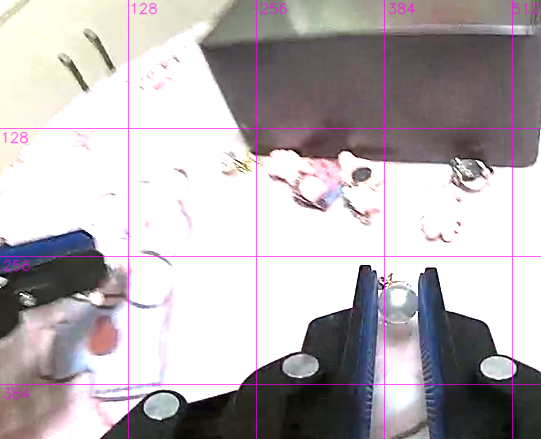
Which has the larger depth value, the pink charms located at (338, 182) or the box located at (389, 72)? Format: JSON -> {"value": "pink charms"}
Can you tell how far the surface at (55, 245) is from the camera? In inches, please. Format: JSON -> {"value_in": 7.3}
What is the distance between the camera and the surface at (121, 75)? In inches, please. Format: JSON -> {"value_in": 13.9}
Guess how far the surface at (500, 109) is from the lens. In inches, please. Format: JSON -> {"value_in": 5.9}
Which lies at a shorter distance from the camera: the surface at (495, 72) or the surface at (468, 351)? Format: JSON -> {"value": "surface at (468, 351)"}
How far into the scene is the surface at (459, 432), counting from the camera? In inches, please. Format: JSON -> {"value_in": 2.4}
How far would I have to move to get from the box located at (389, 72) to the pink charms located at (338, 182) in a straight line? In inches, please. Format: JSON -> {"value_in": 2.3}
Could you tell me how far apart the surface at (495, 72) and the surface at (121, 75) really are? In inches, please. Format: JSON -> {"value_in": 12.0}
